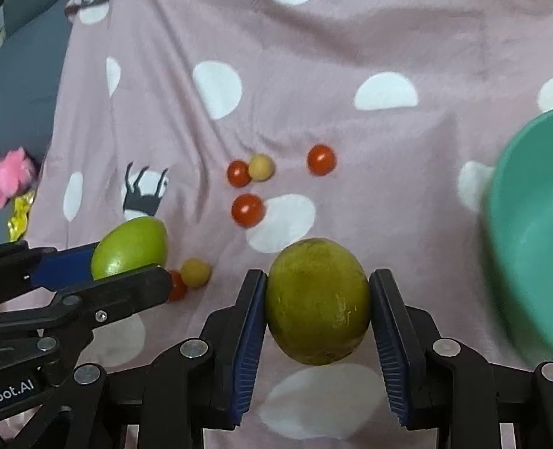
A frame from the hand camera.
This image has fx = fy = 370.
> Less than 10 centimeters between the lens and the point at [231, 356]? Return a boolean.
true
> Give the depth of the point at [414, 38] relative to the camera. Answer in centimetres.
Depth: 32.9 centimeters.
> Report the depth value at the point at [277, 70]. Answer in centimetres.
It's 39.3 centimeters away.
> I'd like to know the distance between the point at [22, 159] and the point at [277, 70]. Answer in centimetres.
Around 61.1 centimeters.
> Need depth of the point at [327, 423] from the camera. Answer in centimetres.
Roughly 16.9 centimeters.
